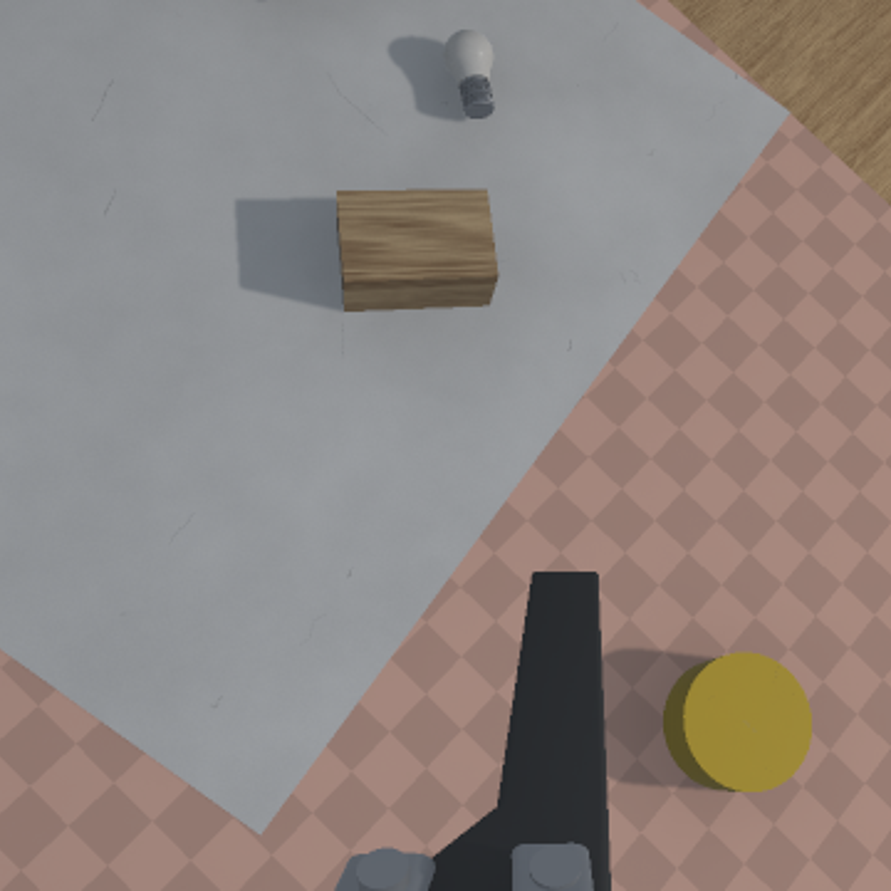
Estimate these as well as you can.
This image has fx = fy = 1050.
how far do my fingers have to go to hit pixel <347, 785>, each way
Pixel <347, 785> is 9.8 cm left, 15.5 cm down and 13.4 cm forward.
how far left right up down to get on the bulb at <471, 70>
About 6.4 cm left and 4.1 cm up.
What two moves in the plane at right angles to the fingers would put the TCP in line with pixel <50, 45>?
The offset is 21.6 cm left and 5.1 cm up.
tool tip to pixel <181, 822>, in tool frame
Move 14.5 cm left, 15.6 cm down and 12.0 cm forward.
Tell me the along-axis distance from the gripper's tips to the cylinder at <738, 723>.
Roughly 14.8 cm.
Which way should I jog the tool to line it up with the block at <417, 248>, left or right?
The answer is left.
